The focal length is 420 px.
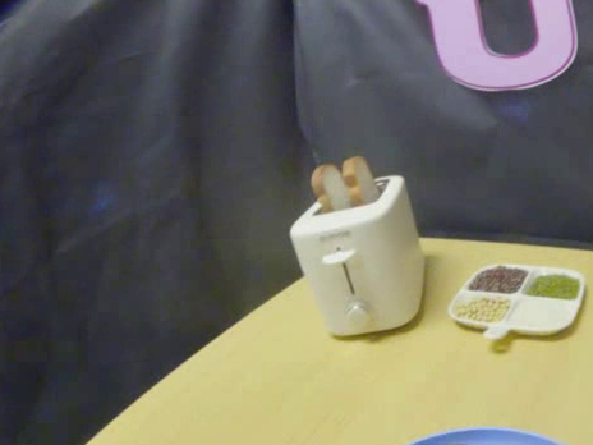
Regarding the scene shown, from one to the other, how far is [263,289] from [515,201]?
604 millimetres

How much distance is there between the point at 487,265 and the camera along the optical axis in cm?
59.3

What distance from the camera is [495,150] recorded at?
666 mm

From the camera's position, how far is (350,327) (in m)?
0.516

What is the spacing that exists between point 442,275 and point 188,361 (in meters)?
0.423

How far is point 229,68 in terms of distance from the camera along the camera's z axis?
0.900 meters

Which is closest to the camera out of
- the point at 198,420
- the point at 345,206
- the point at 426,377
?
the point at 426,377

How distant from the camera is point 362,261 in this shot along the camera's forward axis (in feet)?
1.579

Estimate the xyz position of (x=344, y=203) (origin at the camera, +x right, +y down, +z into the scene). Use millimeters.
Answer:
(62, -27, 554)

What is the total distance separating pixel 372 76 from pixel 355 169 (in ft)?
1.176

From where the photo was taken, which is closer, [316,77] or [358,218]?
[358,218]

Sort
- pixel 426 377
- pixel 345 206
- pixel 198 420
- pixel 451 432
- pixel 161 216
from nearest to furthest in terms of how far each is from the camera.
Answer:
pixel 451 432, pixel 426 377, pixel 198 420, pixel 345 206, pixel 161 216

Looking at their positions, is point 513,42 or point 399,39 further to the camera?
point 399,39

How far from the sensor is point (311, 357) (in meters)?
0.503

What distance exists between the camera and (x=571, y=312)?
1.270 feet

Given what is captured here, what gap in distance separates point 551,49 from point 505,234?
0.401 m

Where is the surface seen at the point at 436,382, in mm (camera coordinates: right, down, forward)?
(134, 184, 372)

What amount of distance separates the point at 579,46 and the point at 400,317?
546 mm

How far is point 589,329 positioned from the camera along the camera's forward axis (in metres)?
0.362

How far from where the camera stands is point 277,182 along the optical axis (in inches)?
38.78

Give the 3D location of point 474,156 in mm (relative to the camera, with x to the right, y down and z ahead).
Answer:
(303, -144, 701)

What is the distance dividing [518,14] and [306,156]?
0.585 metres

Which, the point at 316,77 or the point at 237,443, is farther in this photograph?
the point at 316,77
